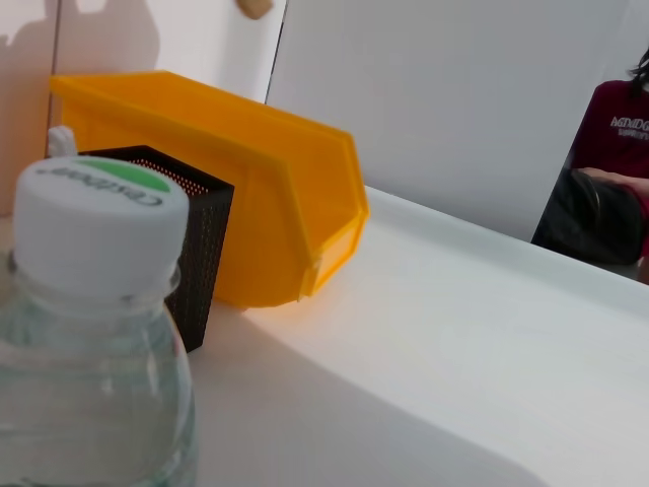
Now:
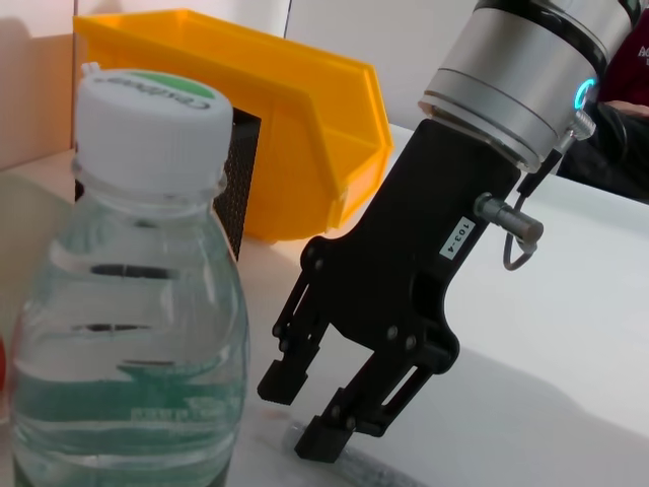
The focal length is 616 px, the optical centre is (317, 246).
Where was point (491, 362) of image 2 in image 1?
[466, 444]
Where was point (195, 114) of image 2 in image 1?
[145, 211]
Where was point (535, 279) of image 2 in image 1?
[511, 353]
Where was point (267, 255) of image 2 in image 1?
[237, 323]
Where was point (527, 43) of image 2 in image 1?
moved
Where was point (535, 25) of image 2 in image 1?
moved
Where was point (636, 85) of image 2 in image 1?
[608, 154]
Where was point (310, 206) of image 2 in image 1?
[283, 274]
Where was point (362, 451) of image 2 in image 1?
out of view
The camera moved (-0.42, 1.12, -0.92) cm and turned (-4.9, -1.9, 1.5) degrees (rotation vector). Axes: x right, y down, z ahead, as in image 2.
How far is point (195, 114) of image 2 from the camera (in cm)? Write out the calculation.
Same point in image 1: (145, 211)
Lens distortion: small
Corrected for the turn = (145, 211) rotated by (4.9, 1.9, -1.5) degrees = (164, 163)
Shift in y = 163 - 114 = 49 px
Pixels from centre = 163 - 246 = -83 px
Depth = (focal length * move down - pixels from centre * move ahead) / shift = (616 * 1.12 - (-83) * (-0.92)) / 49 = (689.92 - 76.36) / 49 = 613.56 / 49 = 12.5 cm
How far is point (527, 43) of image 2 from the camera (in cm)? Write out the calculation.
Same point in image 1: it moved, so can't triangulate
Depth by eye: about 21.8 cm
